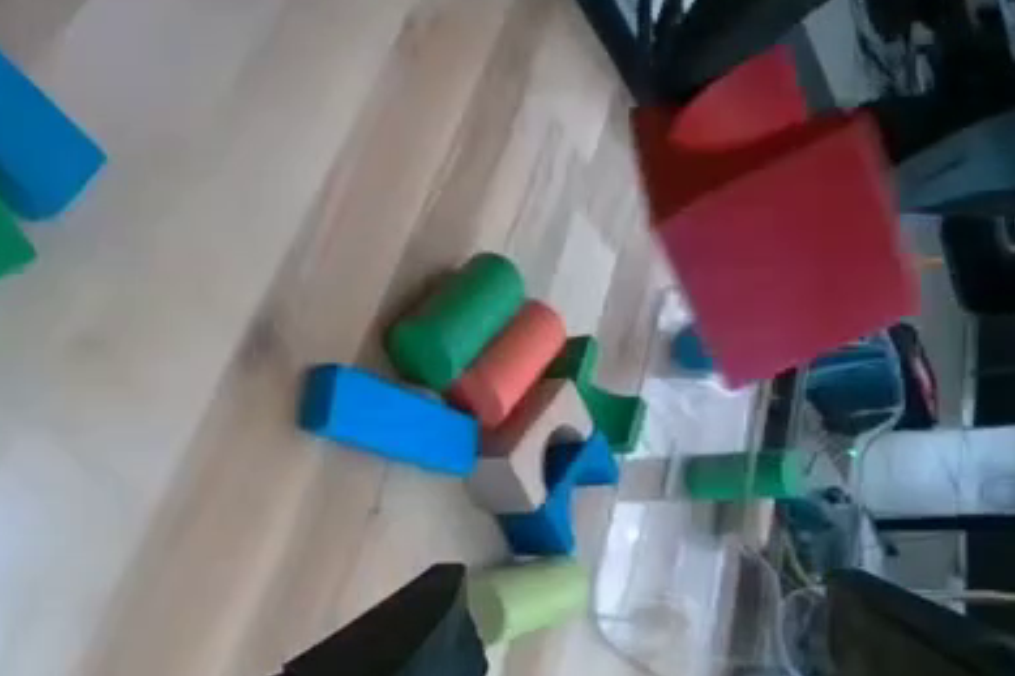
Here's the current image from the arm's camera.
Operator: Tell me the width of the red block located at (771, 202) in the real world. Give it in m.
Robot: Roughly 0.031 m.
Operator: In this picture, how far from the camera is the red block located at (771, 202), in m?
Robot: Its depth is about 0.118 m.
